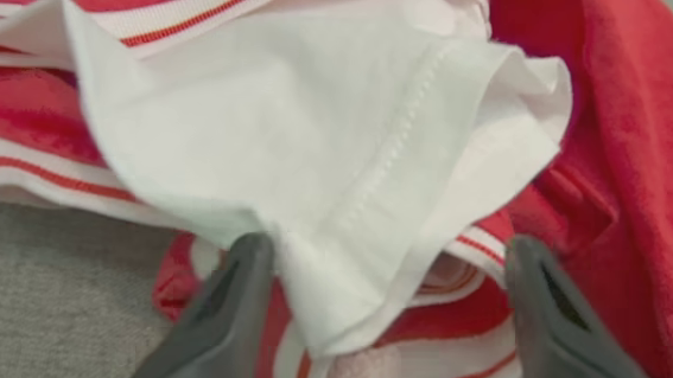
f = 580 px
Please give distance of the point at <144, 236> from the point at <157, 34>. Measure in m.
0.055 m
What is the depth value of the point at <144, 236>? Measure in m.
0.138 m
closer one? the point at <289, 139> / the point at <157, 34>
the point at <289, 139>
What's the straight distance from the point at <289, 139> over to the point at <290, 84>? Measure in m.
0.016 m
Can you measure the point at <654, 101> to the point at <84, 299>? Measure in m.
0.154 m
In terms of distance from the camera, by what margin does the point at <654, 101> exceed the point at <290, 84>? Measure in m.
0.025 m
